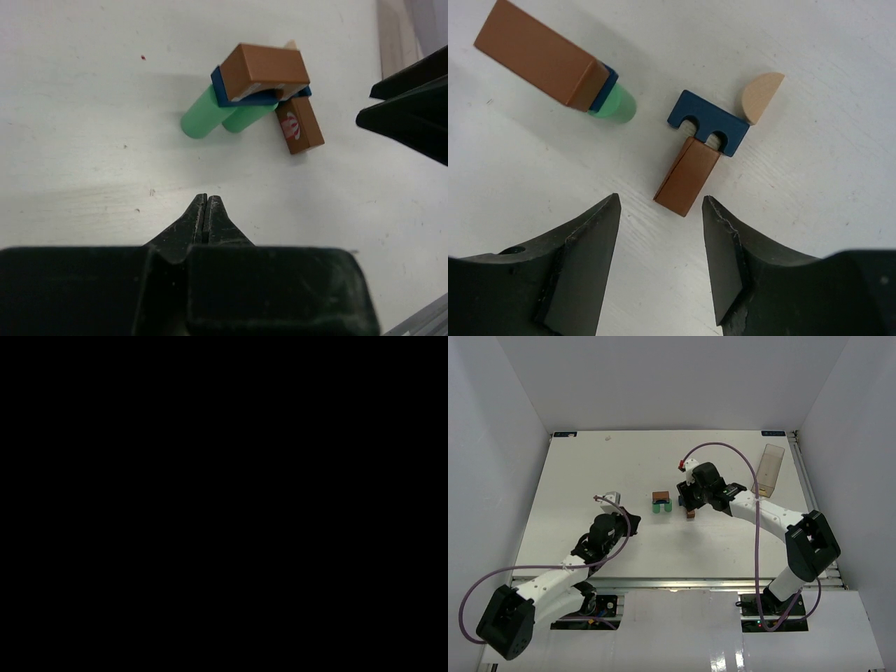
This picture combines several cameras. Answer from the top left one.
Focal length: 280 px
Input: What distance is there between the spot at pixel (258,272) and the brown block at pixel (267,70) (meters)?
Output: 0.180 m.
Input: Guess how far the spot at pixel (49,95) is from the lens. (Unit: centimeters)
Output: 21.7 cm.
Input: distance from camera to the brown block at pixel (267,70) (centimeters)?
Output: 19.0 cm.
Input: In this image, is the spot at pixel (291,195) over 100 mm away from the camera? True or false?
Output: True.
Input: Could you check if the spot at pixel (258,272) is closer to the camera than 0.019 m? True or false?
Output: False.
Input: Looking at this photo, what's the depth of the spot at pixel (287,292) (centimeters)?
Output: 3.1 cm.
